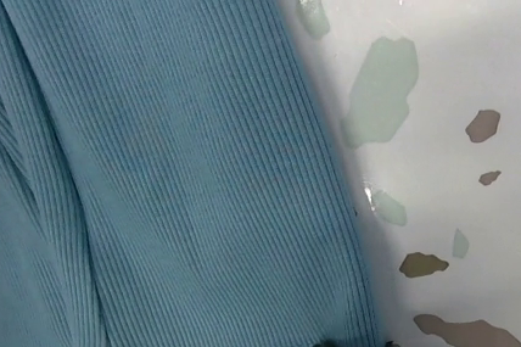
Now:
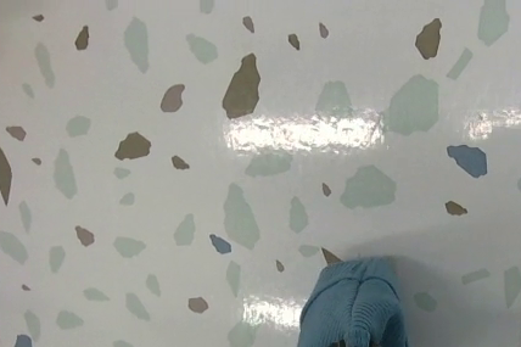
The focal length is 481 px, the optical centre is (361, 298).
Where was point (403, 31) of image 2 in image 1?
out of view
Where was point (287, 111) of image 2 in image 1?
out of view
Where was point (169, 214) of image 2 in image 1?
out of view
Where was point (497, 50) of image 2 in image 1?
out of view
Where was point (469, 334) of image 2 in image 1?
out of view
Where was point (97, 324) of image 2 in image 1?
out of view
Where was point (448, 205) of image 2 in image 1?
out of view
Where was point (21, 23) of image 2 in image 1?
out of view
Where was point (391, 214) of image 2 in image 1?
out of view
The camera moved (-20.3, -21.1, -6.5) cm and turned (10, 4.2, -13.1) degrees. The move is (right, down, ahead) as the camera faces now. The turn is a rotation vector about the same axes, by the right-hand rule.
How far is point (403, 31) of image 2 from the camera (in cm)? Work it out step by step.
Match in image 1: out of view, so can't triangulate
Depth by eye ≈ 16.5 cm
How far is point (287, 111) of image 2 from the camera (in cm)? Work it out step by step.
Match in image 1: out of view, so can't triangulate
Depth by eye ≈ 18.3 cm
